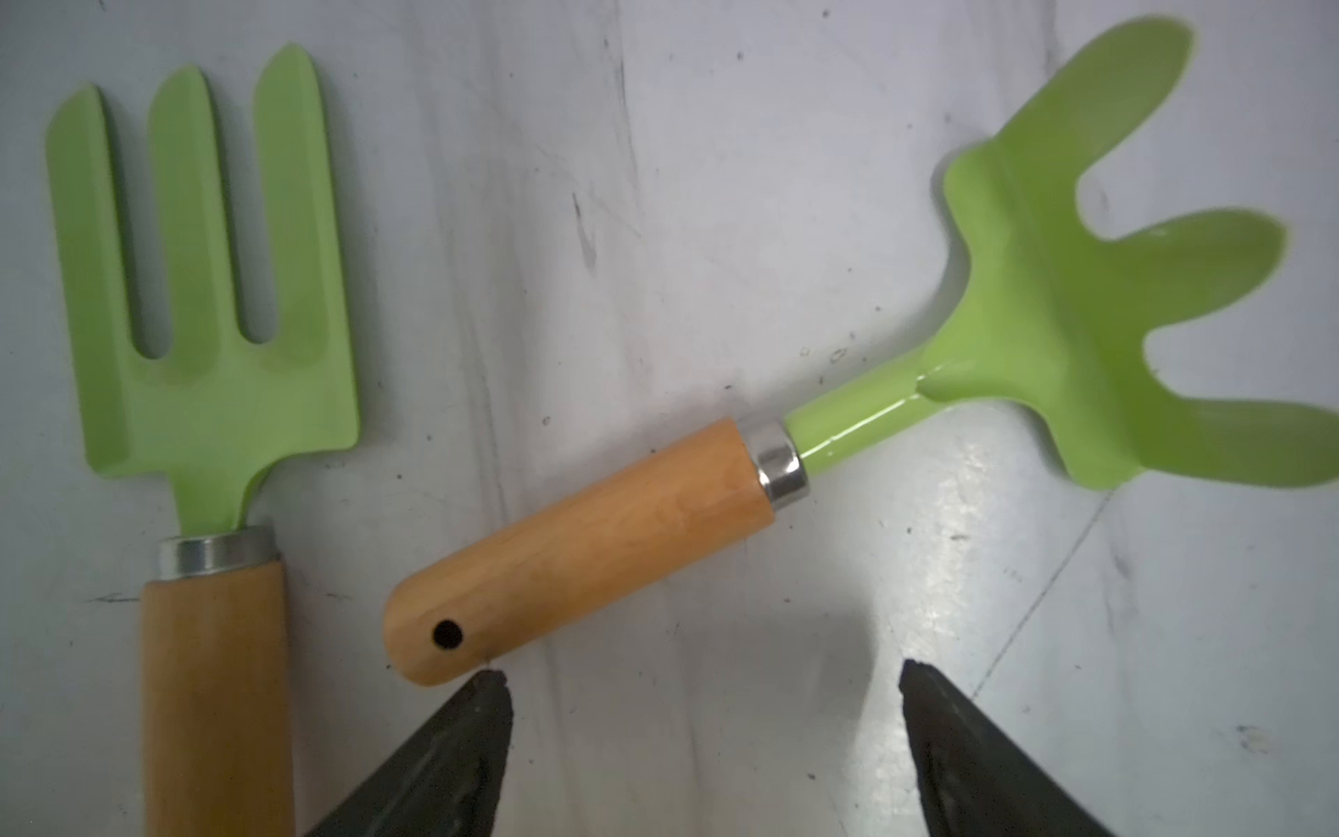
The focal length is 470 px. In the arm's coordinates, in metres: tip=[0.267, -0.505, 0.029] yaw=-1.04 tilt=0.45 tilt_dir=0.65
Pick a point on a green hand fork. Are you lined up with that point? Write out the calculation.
Green hand fork: at (194, 291)
Where the gripper would land: (693, 662)
Error right in the image ~ -0.106 m
Error up in the image ~ 0.077 m
Image right, in the arm's axes = (cos(yaw), sin(yaw)) = (cos(-1.04), sin(-1.04)) = (0.506, -0.862)
Image up, in the arm's axes = (-sin(yaw), cos(yaw)) = (0.862, 0.506)
Move = error right * image right + error up * image up = -0.106 * (0.506, -0.862) + 0.077 * (0.862, 0.506) = (0.013, 0.130) m
New position = tip + move = (0.267, -0.505) + (0.013, 0.130) = (0.280, -0.375) m
Distance to move = sqrt(0.013**2 + 0.130**2) = 0.131 m
Lined up (within 0.02 m)? 0.131 >= 0.02, so no
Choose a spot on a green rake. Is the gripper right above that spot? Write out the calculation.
Green rake: at (602, 536)
Where the gripper would land: (693, 662)
Error right in the image ~ -0.015 m
Error up in the image ~ 0.031 m
Image right, in the arm's axes = (cos(yaw), sin(yaw)) = (cos(-1.04), sin(-1.04)) = (0.506, -0.862)
Image up, in the arm's axes = (-sin(yaw), cos(yaw)) = (0.862, 0.506)
Move = error right * image right + error up * image up = -0.015 * (0.506, -0.862) + 0.031 * (0.862, 0.506) = (0.019, 0.029) m
New position = tip + move = (0.267, -0.505) + (0.019, 0.029) = (0.286, -0.476) m
Distance to move = sqrt(0.019**2 + 0.029**2) = 0.035 m
Lined up (within 0.02 m)? 0.035 >= 0.02, so no
